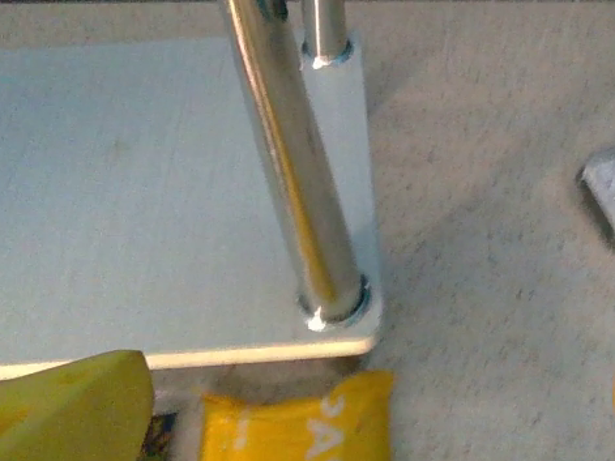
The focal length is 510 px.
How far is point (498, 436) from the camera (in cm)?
23.6
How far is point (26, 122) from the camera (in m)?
0.273
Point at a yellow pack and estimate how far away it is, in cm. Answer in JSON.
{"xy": [310, 444], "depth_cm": 21.4}
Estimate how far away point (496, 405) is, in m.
0.245
